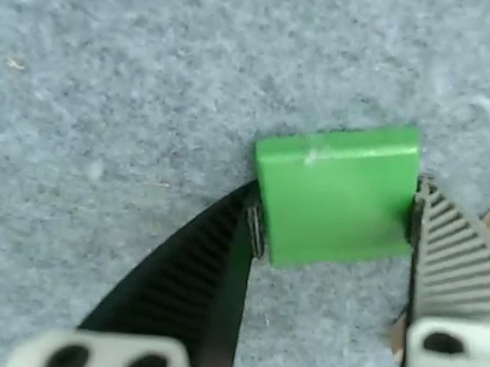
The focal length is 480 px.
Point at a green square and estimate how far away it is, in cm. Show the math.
Location: (339, 189)
Edges: (263, 202), (413, 191)
Size in pixels = √((413 − 263)² + (202 − 191)²) = 150 px
True size ≈ 3.5 cm
Depth = focal length × true size ÷ size in pixels = 480 × 3.5 ÷ 150 = 11.2 cm
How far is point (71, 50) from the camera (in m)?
0.105
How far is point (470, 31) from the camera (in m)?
0.096
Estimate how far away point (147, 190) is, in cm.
12.5
